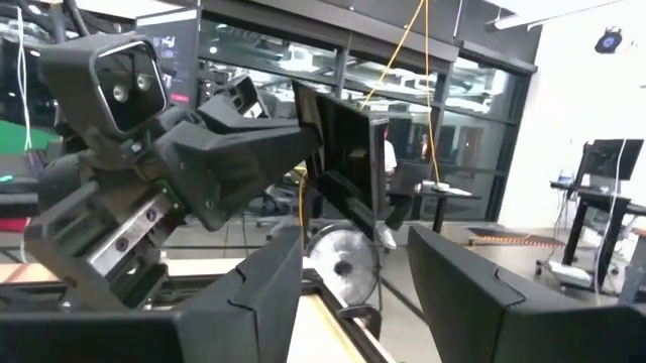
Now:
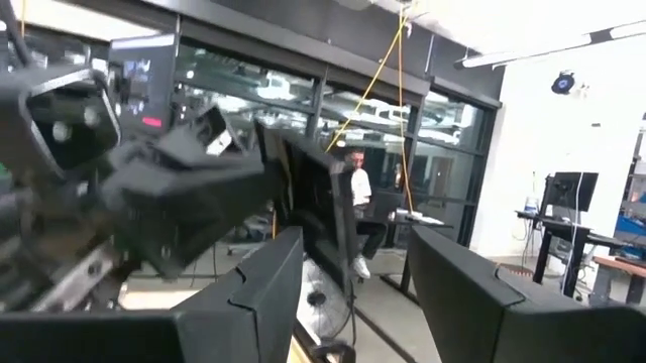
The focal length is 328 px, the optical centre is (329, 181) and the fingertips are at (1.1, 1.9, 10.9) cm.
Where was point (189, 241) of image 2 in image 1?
[229, 197]
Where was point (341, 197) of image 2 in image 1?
[376, 156]
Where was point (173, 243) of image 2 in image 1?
[215, 198]
